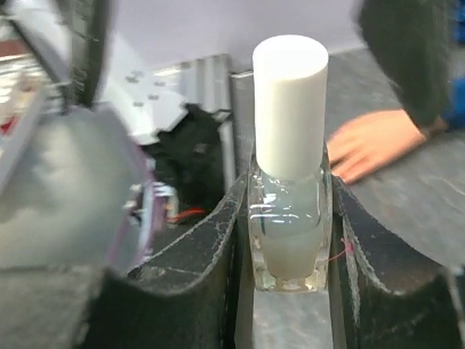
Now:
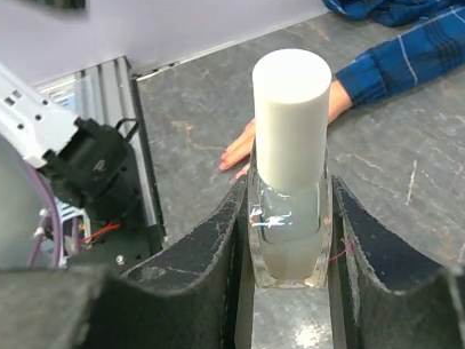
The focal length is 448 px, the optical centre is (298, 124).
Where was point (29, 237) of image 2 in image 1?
[117, 209]
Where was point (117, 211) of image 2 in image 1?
[199, 197]
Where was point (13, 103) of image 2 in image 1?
[133, 82]
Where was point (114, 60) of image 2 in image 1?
[215, 56]
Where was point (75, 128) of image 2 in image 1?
[184, 111]
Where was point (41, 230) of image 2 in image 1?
[133, 204]
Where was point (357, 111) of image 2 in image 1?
[450, 135]
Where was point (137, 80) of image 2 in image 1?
[233, 77]
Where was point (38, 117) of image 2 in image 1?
[152, 97]
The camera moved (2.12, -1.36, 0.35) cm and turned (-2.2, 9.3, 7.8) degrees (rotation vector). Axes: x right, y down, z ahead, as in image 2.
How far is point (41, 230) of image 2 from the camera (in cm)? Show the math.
In image 1: (133, 204)
Lens distortion: small
Corrected for the turn = (133, 204) rotated by (2.2, -9.3, -7.8) degrees = (59, 220)
Parallax in x = 59 - 41 = 18 px
Pixels from centre = 59 - 298 = -239 px
Depth = (focal length · move right - pixels from centre · move ahead) / parallax = (448 · 2.12 - (-239) · 0.35) / 18 = (949.76 - (-83.65)) / 18 = 1033.41 / 18 = 57.4 cm
